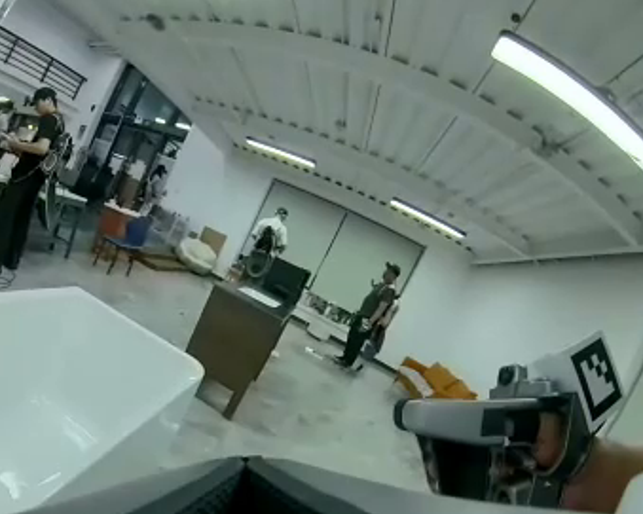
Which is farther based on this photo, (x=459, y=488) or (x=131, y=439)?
(x=131, y=439)

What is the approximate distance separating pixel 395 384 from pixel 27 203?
5451 mm

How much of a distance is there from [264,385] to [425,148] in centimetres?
295.2

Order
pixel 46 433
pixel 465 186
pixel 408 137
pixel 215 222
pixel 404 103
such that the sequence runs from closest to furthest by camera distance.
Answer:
pixel 46 433, pixel 404 103, pixel 408 137, pixel 465 186, pixel 215 222

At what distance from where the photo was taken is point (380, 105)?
2857 millimetres

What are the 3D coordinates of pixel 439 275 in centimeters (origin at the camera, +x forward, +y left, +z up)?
(524.9, -210.7, -28.9)

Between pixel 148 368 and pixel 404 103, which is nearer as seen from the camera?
pixel 148 368

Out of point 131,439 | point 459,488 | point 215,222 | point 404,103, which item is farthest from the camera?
point 215,222

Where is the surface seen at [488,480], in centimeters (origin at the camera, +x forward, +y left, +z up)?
(17.8, -14.2, -16.0)

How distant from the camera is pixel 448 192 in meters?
3.922

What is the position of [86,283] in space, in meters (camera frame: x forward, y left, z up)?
(2.206, 2.270, -0.169)

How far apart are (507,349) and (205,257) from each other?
5061 millimetres

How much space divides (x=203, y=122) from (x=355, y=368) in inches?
182.43

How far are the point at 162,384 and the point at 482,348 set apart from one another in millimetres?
4596

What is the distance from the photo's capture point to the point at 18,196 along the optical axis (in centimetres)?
151.2

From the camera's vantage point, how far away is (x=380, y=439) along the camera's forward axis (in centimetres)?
233.3

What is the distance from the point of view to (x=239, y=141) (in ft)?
15.603

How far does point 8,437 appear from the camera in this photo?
45.0cm

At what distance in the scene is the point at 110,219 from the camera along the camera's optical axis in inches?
124.05

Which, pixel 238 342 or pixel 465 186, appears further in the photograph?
pixel 465 186

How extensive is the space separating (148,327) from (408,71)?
116.13 inches

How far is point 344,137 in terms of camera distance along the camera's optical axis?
12.493ft

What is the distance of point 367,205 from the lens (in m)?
5.227
